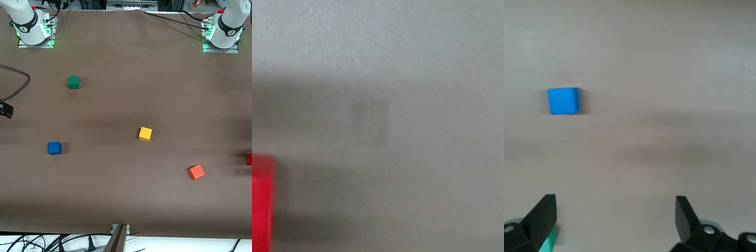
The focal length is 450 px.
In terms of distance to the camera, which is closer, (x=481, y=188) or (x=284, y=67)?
(x=284, y=67)

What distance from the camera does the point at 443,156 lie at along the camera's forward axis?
298 millimetres

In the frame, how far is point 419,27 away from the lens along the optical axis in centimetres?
27.9

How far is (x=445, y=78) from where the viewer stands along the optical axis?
0.288m

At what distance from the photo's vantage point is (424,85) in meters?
0.286

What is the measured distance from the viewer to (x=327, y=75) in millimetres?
272

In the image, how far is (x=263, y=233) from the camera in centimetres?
23.6

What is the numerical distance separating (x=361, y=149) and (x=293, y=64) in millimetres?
67

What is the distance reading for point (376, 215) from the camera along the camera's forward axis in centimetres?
29.6

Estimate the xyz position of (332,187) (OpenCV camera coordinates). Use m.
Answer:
(-0.029, 0.039, 0.286)

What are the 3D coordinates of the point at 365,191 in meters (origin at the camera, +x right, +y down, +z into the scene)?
(-0.009, 0.042, 0.291)

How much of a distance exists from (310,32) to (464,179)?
0.135m

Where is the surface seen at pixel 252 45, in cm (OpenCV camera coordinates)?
(-7.3, -4.7, 25.9)

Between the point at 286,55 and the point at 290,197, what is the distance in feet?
0.293

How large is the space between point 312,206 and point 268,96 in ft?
0.248

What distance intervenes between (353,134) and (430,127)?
0.048 metres

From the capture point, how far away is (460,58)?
28.8 centimetres

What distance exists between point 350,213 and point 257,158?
0.071 meters

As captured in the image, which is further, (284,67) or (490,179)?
(490,179)

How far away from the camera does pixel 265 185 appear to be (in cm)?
23.2
